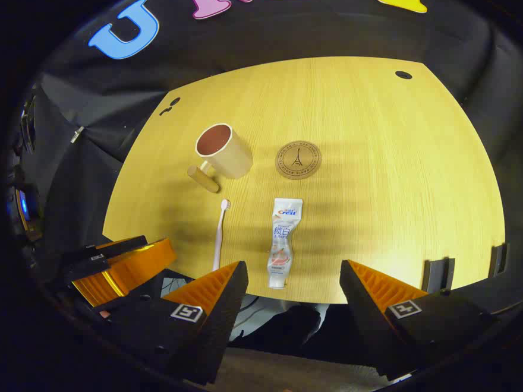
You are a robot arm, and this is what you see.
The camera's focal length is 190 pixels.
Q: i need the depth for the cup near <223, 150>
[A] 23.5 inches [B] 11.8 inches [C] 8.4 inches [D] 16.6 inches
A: B
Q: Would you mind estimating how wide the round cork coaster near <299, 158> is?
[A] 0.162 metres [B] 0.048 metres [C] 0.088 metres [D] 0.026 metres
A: C
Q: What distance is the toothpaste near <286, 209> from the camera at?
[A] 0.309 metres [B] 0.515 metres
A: A
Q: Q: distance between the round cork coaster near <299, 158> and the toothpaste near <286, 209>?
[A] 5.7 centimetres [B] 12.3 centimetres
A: B
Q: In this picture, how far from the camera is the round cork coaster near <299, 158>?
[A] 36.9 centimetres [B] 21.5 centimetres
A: A
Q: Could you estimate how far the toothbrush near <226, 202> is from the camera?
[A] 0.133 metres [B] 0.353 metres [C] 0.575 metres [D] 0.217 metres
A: B
